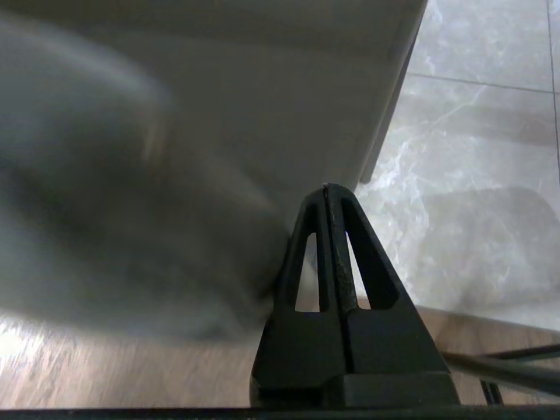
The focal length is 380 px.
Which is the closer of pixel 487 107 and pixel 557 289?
pixel 557 289

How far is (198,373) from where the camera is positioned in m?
0.770

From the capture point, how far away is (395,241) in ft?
2.740

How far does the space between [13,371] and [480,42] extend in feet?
4.557

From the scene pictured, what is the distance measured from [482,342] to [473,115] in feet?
1.820

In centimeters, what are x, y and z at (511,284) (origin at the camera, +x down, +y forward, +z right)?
(15.8, 77.4, 49.3)

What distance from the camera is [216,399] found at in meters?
0.751

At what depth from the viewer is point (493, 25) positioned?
41.23 inches

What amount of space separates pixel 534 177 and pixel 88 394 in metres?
1.085

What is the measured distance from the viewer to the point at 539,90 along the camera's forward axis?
0.951 metres

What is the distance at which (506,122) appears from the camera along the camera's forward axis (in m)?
0.924

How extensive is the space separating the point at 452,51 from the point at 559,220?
52.7 centimetres

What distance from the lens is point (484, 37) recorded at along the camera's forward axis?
1033mm

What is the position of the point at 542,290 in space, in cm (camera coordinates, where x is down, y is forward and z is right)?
(17.0, 76.4, 55.3)

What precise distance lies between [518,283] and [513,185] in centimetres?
23.3

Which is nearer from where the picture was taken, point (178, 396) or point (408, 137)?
point (178, 396)

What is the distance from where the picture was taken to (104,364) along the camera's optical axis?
0.793 metres

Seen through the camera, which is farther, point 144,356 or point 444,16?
point 444,16

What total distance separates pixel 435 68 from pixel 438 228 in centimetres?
46.2

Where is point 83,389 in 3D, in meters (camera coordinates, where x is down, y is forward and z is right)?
(0.364, 0.779, -0.396)

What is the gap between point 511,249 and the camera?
31.57 inches
